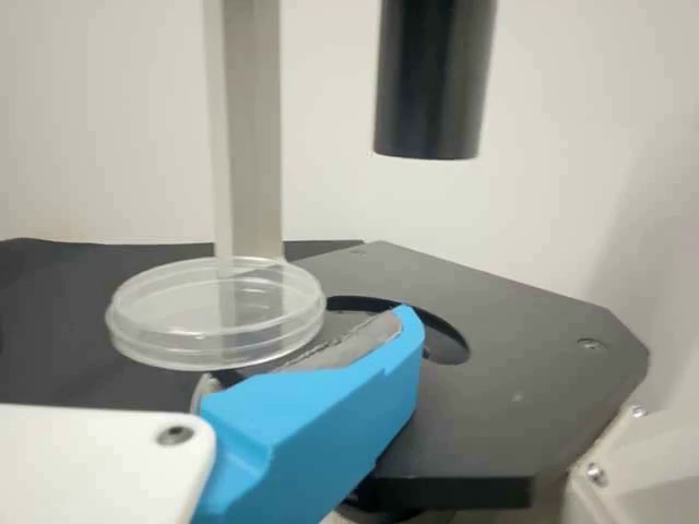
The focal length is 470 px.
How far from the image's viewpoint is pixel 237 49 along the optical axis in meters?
0.273

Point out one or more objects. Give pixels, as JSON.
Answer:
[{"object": "petri dish", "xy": [215, 310]}, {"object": "stage", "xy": [514, 329]}]

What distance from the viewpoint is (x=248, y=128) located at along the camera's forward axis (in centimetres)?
28.5

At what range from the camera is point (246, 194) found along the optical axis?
0.289 meters

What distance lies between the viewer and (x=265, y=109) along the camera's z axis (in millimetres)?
292

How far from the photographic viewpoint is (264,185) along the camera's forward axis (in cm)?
29.8
